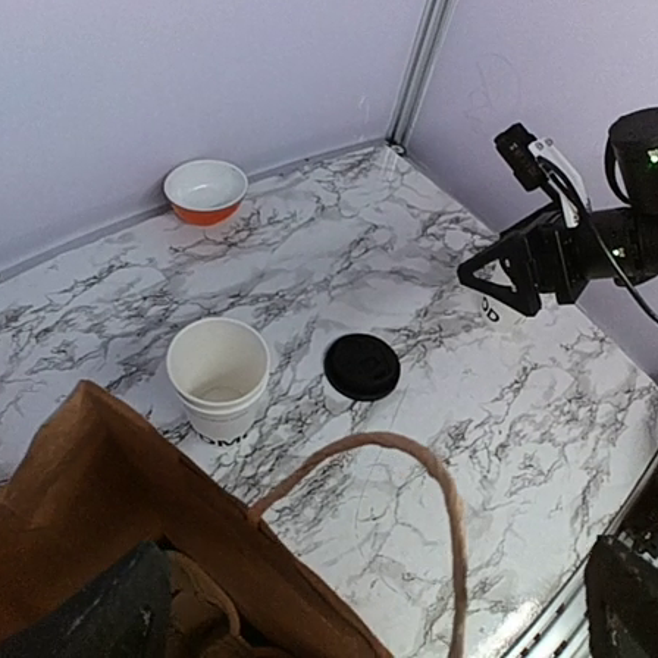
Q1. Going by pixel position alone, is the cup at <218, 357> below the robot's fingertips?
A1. No.

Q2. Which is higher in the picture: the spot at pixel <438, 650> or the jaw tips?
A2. The jaw tips.

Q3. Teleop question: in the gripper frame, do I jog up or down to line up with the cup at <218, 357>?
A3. Down.

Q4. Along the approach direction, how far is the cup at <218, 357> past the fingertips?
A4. About 0.320m.

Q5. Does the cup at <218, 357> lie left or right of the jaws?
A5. Left.

